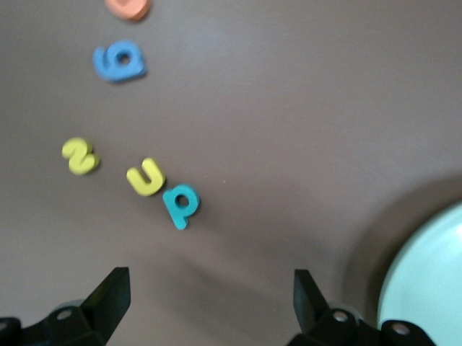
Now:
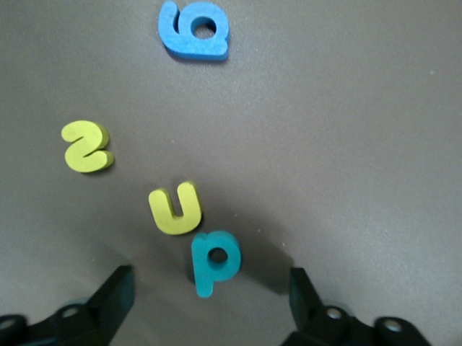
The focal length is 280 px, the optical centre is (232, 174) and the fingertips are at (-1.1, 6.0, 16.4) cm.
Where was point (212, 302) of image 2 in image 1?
[189, 233]
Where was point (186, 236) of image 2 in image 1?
[158, 194]
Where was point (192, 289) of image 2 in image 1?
[172, 226]
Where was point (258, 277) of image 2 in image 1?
[215, 208]
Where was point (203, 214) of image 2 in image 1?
[165, 176]
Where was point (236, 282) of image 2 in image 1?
[201, 215]
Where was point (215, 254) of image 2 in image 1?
[180, 199]
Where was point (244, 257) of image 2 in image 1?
[201, 196]
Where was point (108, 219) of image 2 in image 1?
[108, 198]
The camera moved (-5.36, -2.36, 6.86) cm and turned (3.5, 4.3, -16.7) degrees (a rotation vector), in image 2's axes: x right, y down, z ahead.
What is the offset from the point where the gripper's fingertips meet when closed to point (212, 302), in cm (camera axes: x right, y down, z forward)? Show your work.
Same point in image 1: (189, 233)
Lens distortion: small
Corrected for the turn = (189, 233) rotated by (-3.5, -4.3, 16.7) degrees = (149, 234)
Disparity in y = 234 - 302 = -68 px
Pixels from centre = 234 - 174 = 60 px
Depth = (focal length · move down - pixels from centre · move ahead) / disparity = (280 · (-2.36) - 60 · 6.86) / (-68) = (-660.8 - 411.6) / (-68) = -1072.4 / (-68) = 15.8 cm
Right of the camera = (x - centre x) · depth / focal length = (212 - 232) · 15.8 / 280 = -1.1 cm
Down from the camera = (y - centre y) · depth / focal length = (302 - 174) · 15.8 / 280 = 7.2 cm
From the fingertips = (right, down, depth) - fingertips = (-1.1, 7.2, 15.8) - (-1.1, 6.0, 16.4) = (0.0, 1.2, -0.6) cm
Between the fingers? maybe
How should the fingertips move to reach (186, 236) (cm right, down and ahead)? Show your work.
Same point in image 1: (158, 194)
Lens distortion: small
Corrected for the turn = (158, 194) rotated by (-3.5, -4.3, 16.7) degrees = (130, 186)
Disparity in x = 130 - 186 = -56 px
Pixels from centre = 130 - 232 = -102 px
Depth = (focal length · move right - pixels from centre · move ahead) / disparity = (280 · (-5.36) - (-102) · 6.86) / (-56) = (-1500.8 - (-699.72)) / (-56) = -801.08 / (-56) = 14.3 cm
Right of the camera = (x - centre x) · depth / focal length = (186 - 232) · 14.3 / 280 = -2.3 cm
Down from the camera = (y - centre y) · depth / focal length = (236 - 174) · 14.3 / 280 = 3.2 cm
From the fingertips = (right, down, depth) - fingertips = (-2.3, 3.2, 14.3) - (-1.1, 6.0, 16.4) = (-1.2, -2.8, -2.1) cm
Between the fingers? no
